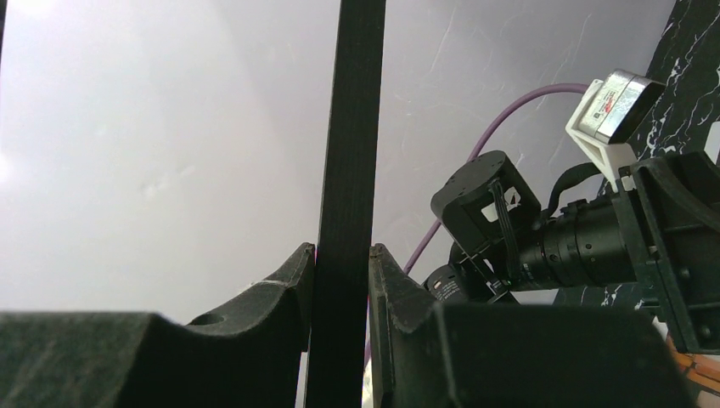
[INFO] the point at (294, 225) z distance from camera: 61.6 cm
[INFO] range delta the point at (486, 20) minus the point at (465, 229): 27.6 cm
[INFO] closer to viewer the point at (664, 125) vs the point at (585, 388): the point at (585, 388)
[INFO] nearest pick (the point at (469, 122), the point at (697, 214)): the point at (697, 214)
